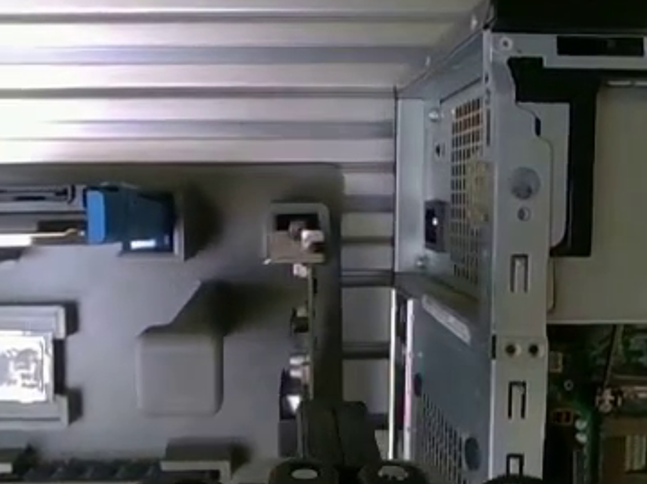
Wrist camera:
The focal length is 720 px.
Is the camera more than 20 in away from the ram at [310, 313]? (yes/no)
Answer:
no
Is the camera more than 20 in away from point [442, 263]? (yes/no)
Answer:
no
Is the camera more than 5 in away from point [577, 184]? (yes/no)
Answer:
yes
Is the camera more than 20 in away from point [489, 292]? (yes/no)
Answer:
no
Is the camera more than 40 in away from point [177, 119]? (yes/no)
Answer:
no
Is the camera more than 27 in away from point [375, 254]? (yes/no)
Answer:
no
